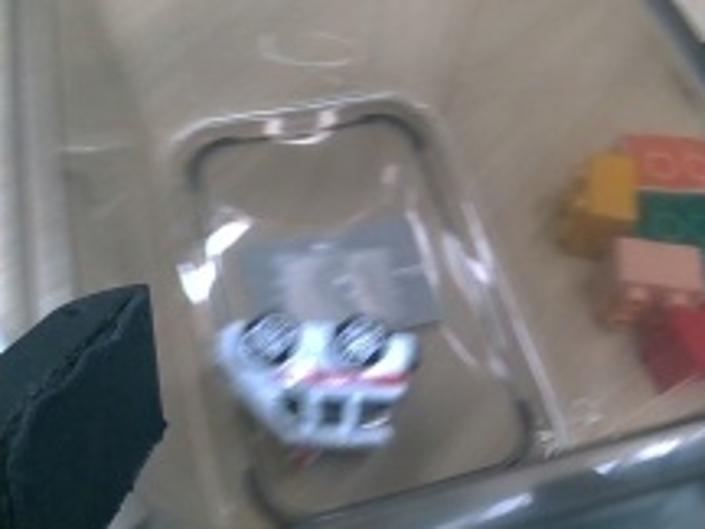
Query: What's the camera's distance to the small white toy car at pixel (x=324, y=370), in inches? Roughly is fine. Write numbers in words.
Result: nine inches
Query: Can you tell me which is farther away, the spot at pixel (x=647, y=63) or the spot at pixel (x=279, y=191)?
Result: the spot at pixel (x=279, y=191)
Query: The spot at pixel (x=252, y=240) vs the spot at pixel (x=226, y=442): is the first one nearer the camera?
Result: no
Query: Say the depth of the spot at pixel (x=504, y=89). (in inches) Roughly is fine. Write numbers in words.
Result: eleven inches
